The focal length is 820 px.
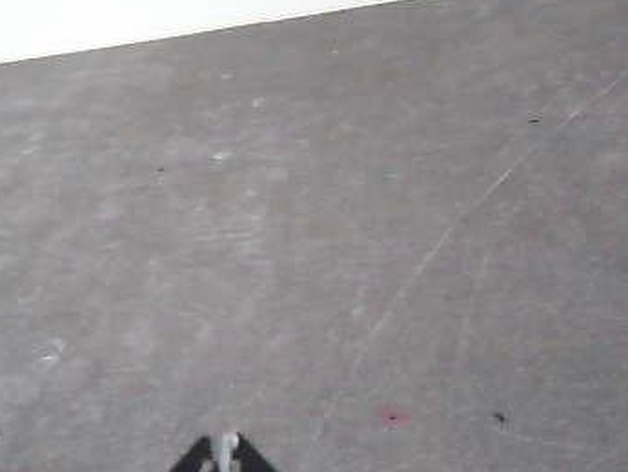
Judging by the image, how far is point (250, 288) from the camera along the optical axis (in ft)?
1.269

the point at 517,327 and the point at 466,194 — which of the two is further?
the point at 466,194

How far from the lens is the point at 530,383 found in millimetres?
309

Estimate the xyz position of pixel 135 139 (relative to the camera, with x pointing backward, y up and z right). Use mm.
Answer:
(-562, 67, -123)

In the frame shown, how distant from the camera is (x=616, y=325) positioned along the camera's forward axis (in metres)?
0.332

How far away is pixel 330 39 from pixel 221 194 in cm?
25.7

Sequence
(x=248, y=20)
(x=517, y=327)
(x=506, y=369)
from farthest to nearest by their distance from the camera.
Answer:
(x=248, y=20), (x=517, y=327), (x=506, y=369)

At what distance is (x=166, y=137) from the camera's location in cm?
55.8

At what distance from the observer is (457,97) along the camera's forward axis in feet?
1.792

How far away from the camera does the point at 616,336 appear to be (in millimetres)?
327

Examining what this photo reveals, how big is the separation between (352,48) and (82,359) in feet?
1.270

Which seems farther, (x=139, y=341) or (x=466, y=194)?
(x=466, y=194)

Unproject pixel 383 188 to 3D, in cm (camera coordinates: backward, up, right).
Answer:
(-45.4, 2.5, 3.7)

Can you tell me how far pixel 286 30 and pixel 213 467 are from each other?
652 millimetres

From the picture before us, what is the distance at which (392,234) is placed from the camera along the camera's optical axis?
1.354ft

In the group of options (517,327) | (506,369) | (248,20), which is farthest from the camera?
(248,20)

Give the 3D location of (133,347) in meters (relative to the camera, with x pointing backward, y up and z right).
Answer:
(-0.357, -0.049, -0.080)

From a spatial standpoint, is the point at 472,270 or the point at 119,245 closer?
the point at 472,270

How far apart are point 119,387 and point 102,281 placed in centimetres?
8.8

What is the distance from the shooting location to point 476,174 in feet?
1.490

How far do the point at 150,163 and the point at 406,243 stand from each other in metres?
0.201

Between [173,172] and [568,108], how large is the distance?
0.778 ft

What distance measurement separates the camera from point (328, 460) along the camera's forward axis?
0.287 m
